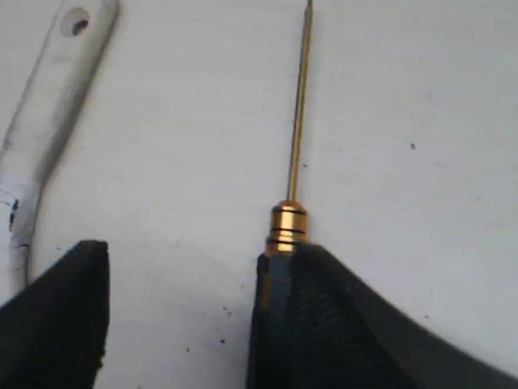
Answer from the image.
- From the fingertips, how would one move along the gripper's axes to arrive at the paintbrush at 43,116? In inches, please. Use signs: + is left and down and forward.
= [2.6, -0.3, 4.4]
